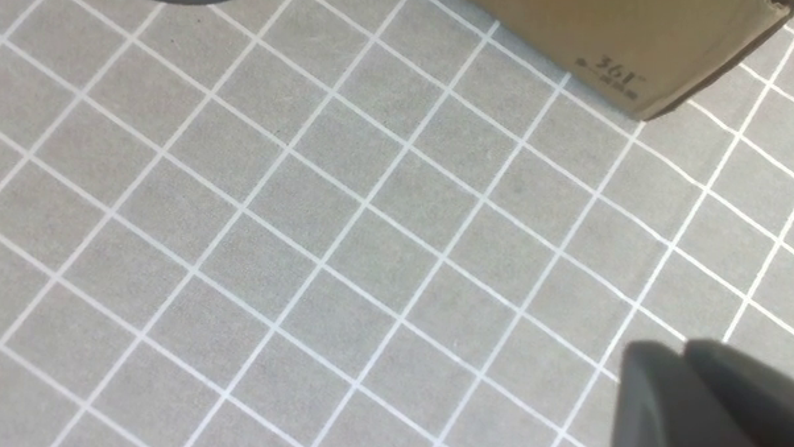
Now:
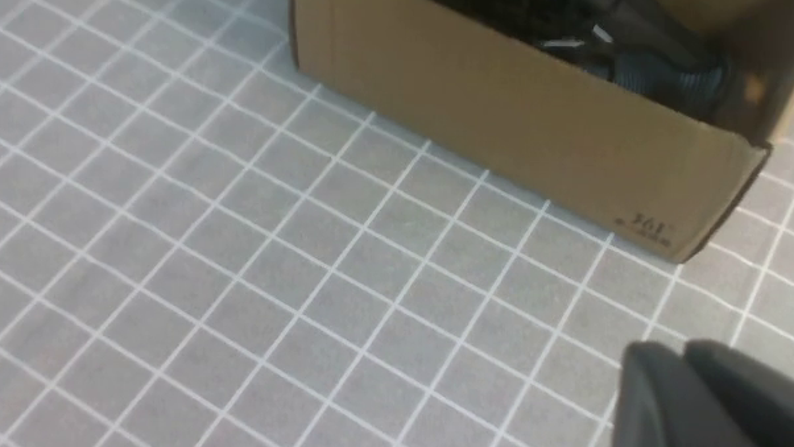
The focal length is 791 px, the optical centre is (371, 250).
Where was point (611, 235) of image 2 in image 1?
[567, 76]
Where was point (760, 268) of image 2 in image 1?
[734, 133]
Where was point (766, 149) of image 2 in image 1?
[790, 7]
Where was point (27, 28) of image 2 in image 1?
out of view
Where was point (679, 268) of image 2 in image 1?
[641, 126]
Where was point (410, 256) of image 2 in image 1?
[314, 84]
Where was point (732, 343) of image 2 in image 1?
[684, 225]
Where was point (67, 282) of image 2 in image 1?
out of view
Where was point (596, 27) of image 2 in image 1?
out of view
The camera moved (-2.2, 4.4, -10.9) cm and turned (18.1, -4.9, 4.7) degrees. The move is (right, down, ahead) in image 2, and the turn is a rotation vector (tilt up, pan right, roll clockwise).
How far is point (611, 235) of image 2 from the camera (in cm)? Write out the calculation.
Same point in image 1: (567, 76)
Lens distortion: small
Corrected for the turn = (567, 76) rotated by (-18.1, 4.9, -4.7) degrees = (631, 309)
Disparity in y = 309 - 235 = 74 px
Pixels from centre = 309 - 250 = 59 px
Depth = (focal length * move down - pixels from centre * move ahead) / disparity = (791 * 4.4 - 59 * (-10.9)) / 74 = (3480.4 - (-643.1)) / 74 = 4123.5 / 74 = 55.7 cm
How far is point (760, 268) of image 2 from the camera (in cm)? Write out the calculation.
Same point in image 1: (734, 133)
Lens distortion: small
Corrected for the turn = (734, 133) rotated by (-18.1, 4.9, -4.7) degrees = (818, 352)
Disparity in y = 352 - 268 = 84 px
Pixels from centre = 352 - 250 = 102 px
Depth = (focal length * move down - pixels from centre * move ahead) / disparity = (791 * 4.4 - 102 * (-10.9)) / 84 = (3480.4 - (-1111.8)) / 84 = 4592.2 / 84 = 54.7 cm
